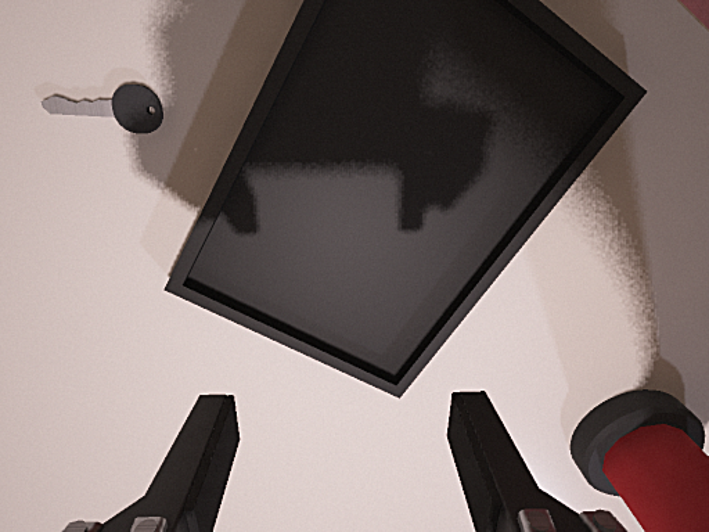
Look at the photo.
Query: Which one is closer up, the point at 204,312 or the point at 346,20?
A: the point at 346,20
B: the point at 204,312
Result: A
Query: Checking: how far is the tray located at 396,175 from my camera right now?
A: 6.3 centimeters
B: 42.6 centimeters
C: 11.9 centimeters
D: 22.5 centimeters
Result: D
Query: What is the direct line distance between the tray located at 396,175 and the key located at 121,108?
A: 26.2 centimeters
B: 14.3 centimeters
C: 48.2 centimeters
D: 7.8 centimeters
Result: B
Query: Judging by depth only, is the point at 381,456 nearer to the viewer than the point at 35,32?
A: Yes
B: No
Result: B
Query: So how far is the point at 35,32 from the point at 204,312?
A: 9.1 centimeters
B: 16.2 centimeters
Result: B
